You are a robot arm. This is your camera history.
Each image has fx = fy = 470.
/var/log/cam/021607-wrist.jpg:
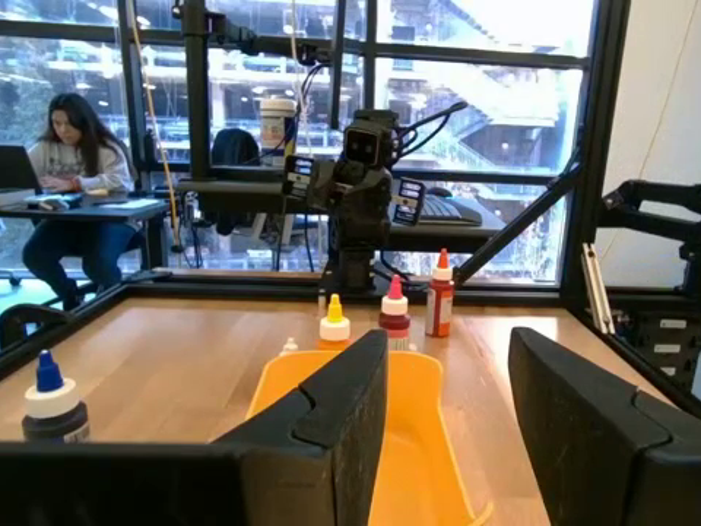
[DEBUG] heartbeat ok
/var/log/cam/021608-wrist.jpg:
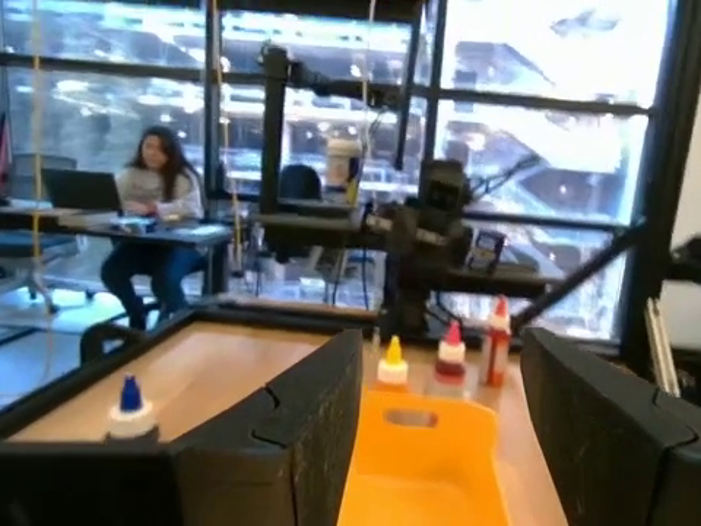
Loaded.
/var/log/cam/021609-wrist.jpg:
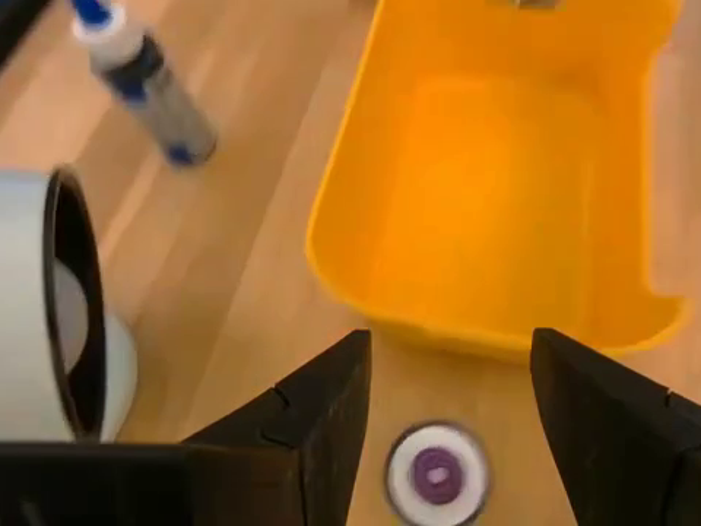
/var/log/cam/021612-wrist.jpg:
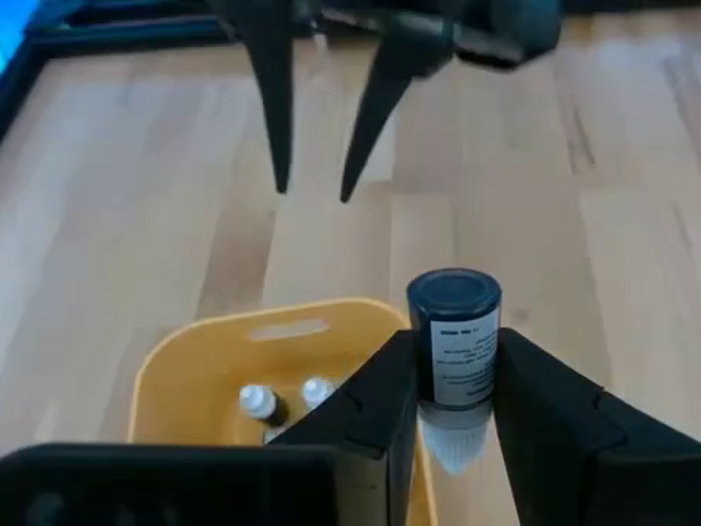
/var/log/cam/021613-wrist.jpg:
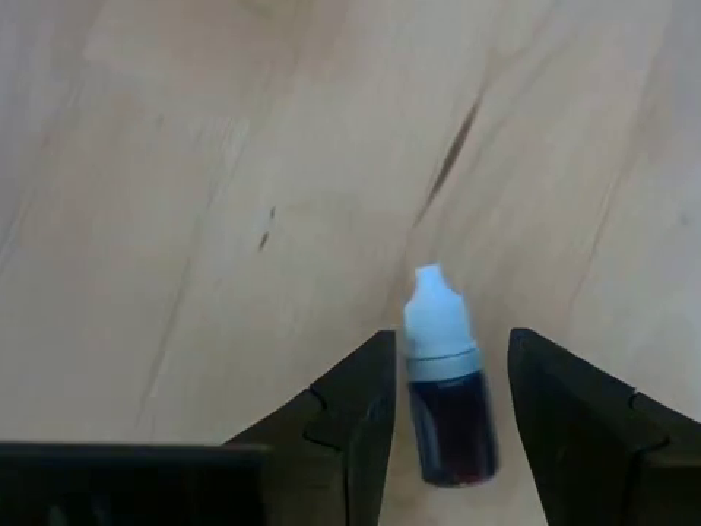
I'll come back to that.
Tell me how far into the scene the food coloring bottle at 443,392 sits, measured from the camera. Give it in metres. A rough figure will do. About 0.1m from the camera.
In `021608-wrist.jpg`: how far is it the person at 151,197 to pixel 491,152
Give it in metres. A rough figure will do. About 2.1m.
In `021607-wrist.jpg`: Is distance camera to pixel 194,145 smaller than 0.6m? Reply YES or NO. NO
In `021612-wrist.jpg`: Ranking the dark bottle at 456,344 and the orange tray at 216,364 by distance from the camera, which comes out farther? the orange tray
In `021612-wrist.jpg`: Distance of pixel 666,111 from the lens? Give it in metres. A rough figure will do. Pixel 666,111 sits about 0.4m away.
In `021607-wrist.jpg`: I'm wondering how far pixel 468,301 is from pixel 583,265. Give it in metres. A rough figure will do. Best guess: 0.2m.
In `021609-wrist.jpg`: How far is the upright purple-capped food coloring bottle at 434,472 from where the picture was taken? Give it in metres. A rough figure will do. 0.2m, roughly.
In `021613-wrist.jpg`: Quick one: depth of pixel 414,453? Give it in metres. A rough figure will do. I'd estimate 0.1m.
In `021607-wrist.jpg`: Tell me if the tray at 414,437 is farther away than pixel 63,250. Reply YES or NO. NO
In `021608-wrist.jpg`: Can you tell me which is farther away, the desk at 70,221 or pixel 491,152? pixel 491,152
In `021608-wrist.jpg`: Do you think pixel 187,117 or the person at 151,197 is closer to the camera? The person at 151,197 sits closer.
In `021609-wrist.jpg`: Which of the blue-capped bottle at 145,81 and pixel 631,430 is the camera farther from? It would be the blue-capped bottle at 145,81.
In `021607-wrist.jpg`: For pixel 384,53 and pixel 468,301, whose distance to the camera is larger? Pixel 384,53 is the farther one.
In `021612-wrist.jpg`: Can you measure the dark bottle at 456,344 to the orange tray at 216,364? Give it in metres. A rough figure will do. They're about 0.2m apart.
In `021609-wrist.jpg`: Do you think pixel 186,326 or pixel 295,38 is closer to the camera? It's pixel 186,326.
